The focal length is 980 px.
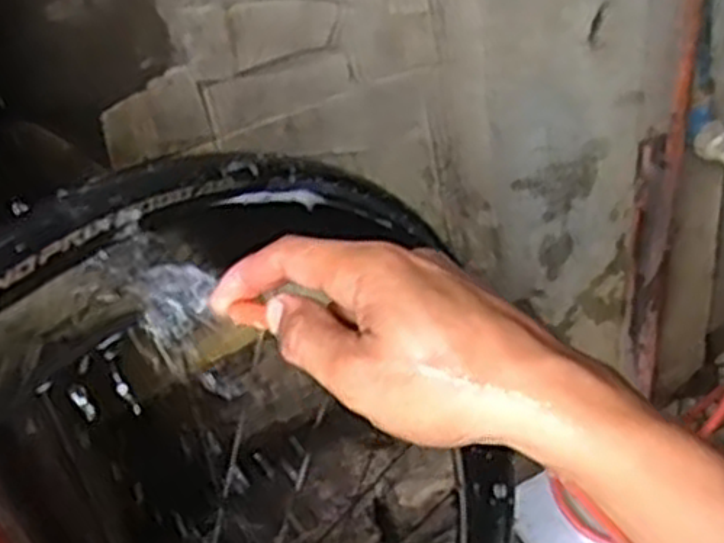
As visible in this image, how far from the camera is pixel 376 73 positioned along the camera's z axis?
848mm

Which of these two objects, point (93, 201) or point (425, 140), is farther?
point (425, 140)

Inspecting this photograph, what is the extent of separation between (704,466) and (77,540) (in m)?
0.407

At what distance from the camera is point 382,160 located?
89.8cm

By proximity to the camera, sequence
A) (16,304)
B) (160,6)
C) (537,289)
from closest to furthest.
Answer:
(16,304) < (160,6) < (537,289)

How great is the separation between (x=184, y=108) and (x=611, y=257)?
46.7 cm

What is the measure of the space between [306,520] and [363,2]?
495mm

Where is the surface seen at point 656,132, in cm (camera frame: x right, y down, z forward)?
(25.9, -12.2, 84.6)

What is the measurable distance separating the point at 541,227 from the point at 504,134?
0.121 m

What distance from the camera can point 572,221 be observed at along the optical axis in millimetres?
942

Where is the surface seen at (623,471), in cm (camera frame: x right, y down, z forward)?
(9.6, 7.3, 35.4)

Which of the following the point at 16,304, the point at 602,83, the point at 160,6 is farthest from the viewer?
the point at 602,83

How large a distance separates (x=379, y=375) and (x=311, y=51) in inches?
19.31

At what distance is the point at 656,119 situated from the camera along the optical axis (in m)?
0.836

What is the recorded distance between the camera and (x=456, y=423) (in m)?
0.370

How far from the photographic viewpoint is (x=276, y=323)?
42.3cm

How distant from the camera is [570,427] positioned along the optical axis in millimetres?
357

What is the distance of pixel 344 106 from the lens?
2.792ft

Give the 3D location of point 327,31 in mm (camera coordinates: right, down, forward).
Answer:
(-28, -196, 811)

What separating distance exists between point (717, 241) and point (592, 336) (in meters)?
0.197

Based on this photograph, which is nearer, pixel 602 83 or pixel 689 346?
pixel 602 83

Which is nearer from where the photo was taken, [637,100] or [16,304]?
[16,304]

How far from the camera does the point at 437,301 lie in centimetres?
37.5
